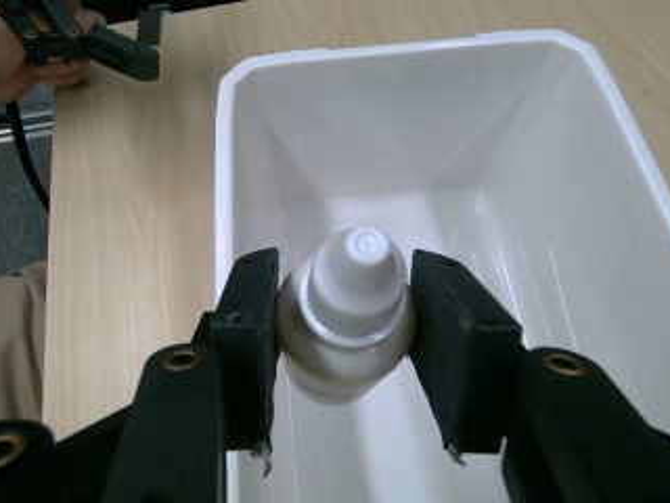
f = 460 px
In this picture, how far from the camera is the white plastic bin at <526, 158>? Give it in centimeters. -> 27.7cm.
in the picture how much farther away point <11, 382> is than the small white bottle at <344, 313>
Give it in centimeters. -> 26.7cm.
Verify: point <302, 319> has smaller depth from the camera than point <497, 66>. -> Yes.
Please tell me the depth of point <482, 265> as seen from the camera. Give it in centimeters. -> 31.0cm.
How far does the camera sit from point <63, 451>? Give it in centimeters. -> 5.8cm.
